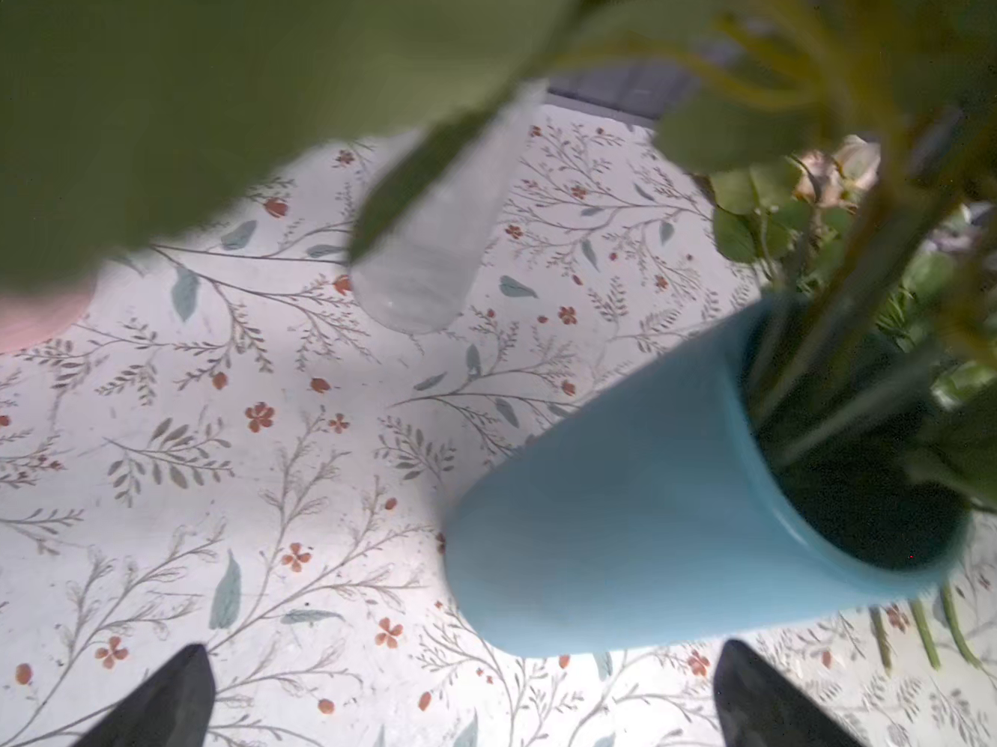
(1) distance gripper fingertips→the blue vase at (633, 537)?
Solution: The blue vase sits 69 mm from the gripper's fingertips.
